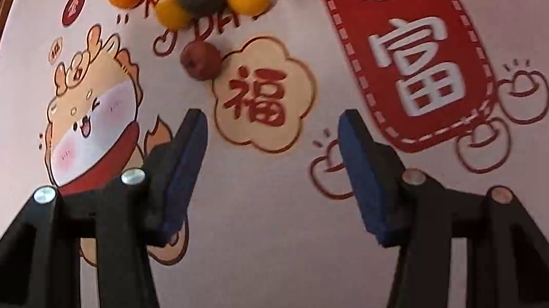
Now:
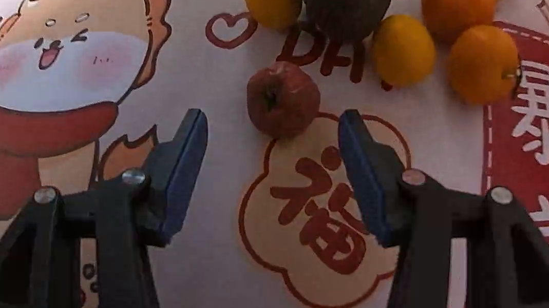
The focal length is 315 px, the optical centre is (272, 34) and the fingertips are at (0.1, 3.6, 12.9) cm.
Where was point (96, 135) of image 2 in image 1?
[135, 142]
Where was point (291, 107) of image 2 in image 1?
[204, 63]
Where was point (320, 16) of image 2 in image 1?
[193, 9]
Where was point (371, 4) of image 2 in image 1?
out of view
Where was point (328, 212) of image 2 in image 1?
[254, 99]
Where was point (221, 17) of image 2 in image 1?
[158, 40]
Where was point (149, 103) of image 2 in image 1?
[149, 108]
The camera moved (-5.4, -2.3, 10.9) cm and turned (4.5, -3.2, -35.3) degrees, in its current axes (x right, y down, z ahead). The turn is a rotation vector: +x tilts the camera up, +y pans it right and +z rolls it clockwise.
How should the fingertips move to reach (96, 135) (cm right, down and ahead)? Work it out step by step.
Same point in image 1: (135, 142)
Lens distortion: too large to triangulate
Estimated depth ≈ 14.0 cm
Right of the camera ≈ -9.2 cm
Down from the camera ≈ 5.3 cm
From the fingertips = (right, down, depth) - fingertips = (-9.2, 5.3, 14.0) - (0.1, 3.6, 12.9) = (-9.3, 1.7, 1.1) cm
If I closed now, would that point be between the fingertips? no
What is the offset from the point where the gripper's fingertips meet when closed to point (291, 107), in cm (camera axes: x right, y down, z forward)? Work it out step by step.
Same point in image 1: (204, 63)
Lens distortion: small
Corrected for the turn = (204, 63) rotated by (-4.5, 3.2, 35.3) degrees = (209, 47)
Shift in x = 209 - 291 = -82 px
Pixels from centre = 209 - 272 = -63 px
Depth = (focal length · move right - pixels from centre · move ahead) / shift = (315 · (-5.4) - (-63) · 10.9) / (-82) = (-1701 - (-686.7)) / (-82) = -1014.3 / (-82) = 12.4 cm
Right of the camera = (x - centre x) · depth / focal length = (291 - 272) · 12.4 / 315 = 0.7 cm
Down from the camera = (y - centre y) · depth / focal length = (107 - 34) · 12.4 / 315 = 2.9 cm
From the fingertips = (right, down, depth) - fingertips = (0.7, 2.9, 12.4) - (0.1, 3.6, 12.9) = (0.6, -0.7, -0.5) cm
If I closed now, would that point be between the fingertips? yes
